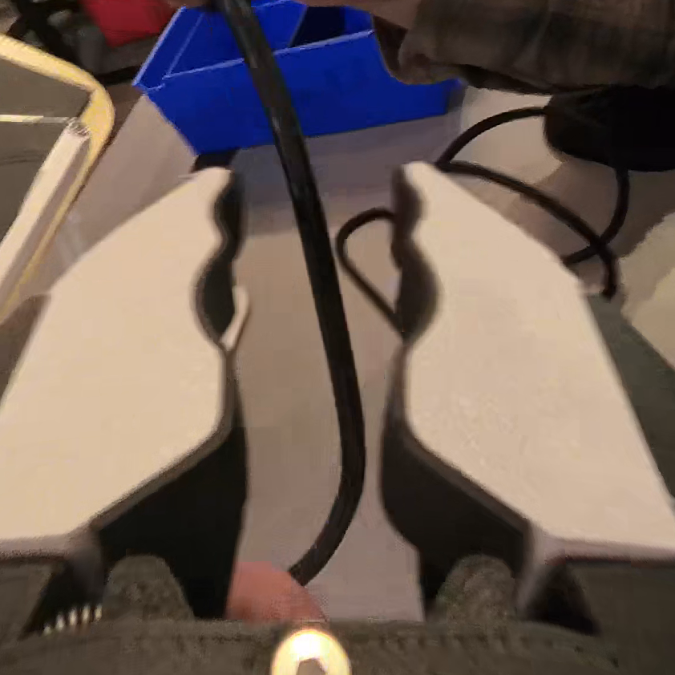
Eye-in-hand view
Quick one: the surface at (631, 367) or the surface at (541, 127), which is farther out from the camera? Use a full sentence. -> Between the surface at (541, 127) and the surface at (631, 367), the more distant from the lens is the surface at (541, 127).
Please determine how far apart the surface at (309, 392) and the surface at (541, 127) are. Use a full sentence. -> The distance separating the surface at (309, 392) and the surface at (541, 127) is roughly 284 millimeters.
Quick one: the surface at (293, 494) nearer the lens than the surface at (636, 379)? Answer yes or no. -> No.
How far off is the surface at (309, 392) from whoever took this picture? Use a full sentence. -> The surface at (309, 392) has a depth from the camera of 443 millimeters.
